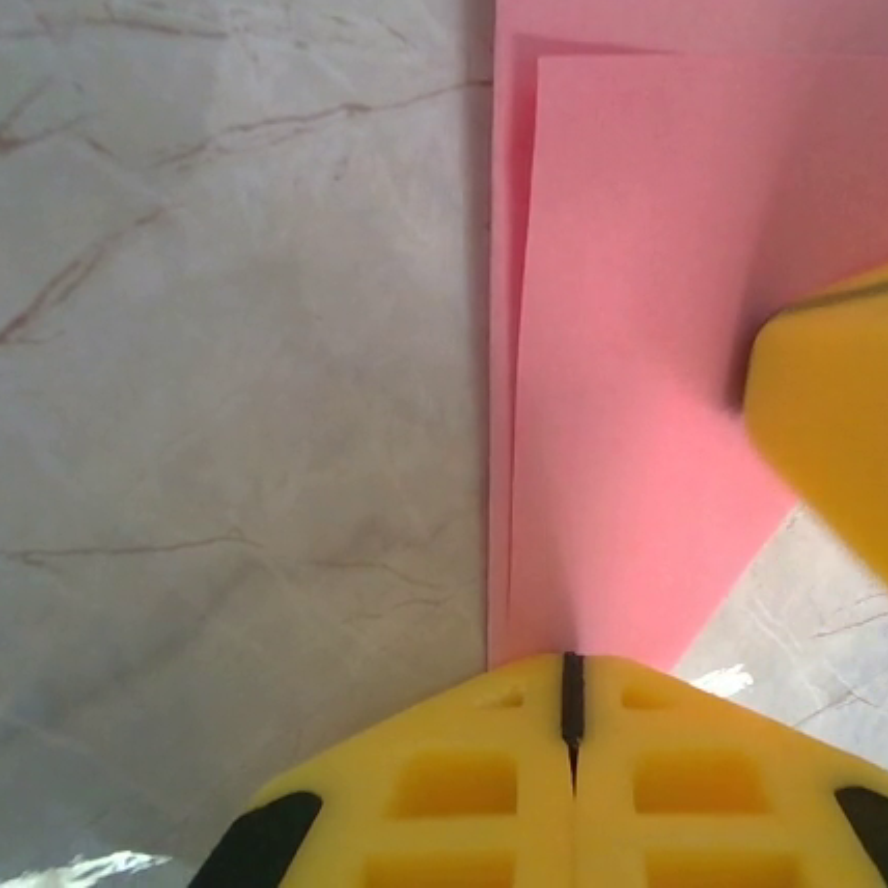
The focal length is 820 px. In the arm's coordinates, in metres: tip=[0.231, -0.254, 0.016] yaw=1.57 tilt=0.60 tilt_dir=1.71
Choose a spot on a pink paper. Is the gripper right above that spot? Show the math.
Pink paper: at (710, 187)
Going straight down, the gripper lands at: (563, 689)
Gap right in the image ≈ 0.017 m
Gap up in the image ≈ 0.056 m
Image right, in the arm's axes = (cos(yaw), sin(yaw)) = (cos(1.57), sin(1.57)) = (0.001, 1.000)
Image up, in the arm's axes = (-sin(yaw), cos(yaw)) = (-1.000, 0.001)
Move = gap right * image right + gap up * image up = 0.017 * (0.001, 1.000) + 0.056 * (-1.000, 0.001) = (-0.056, 0.017) m
Target = tip + move = (0.231, -0.254) + (-0.056, 0.017) = (0.175, -0.237) m
Length of the move = sqrt((-0.056)^2 + 0.017^2) = 0.059 m
Lined up (within 0.02 m)? 0.059 >= 0.02, so no
